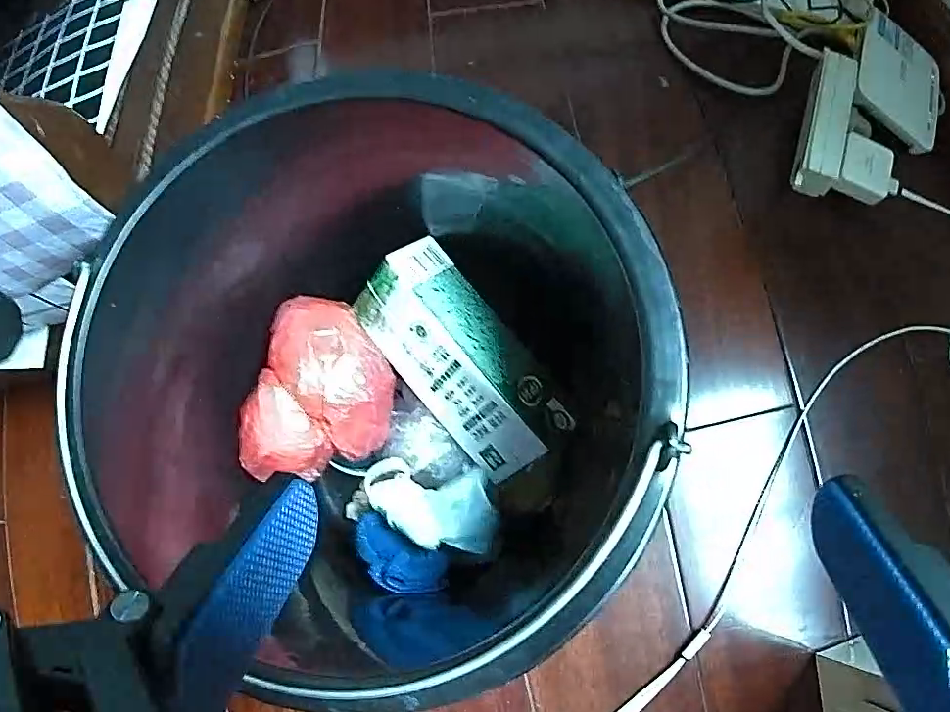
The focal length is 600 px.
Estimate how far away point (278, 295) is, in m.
0.315
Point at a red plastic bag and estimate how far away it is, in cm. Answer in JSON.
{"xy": [316, 388], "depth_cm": 29.9}
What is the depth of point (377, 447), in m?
0.319
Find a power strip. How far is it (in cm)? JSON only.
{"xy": [840, 122], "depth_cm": 46.4}
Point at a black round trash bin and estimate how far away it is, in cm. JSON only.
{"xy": [659, 299], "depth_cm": 20.0}
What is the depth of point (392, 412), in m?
0.329
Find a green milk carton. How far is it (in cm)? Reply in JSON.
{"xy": [458, 357], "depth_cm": 30.0}
